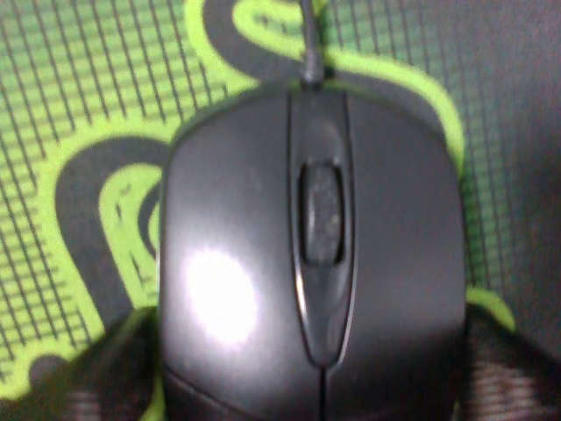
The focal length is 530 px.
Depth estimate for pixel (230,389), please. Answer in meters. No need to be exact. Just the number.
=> 0.09
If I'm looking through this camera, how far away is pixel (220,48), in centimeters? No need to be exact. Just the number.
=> 11
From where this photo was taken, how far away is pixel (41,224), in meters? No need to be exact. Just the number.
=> 0.11
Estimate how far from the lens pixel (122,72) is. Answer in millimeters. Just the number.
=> 109
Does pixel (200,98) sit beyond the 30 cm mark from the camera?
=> no
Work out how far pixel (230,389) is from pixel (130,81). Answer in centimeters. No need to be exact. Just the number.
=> 6
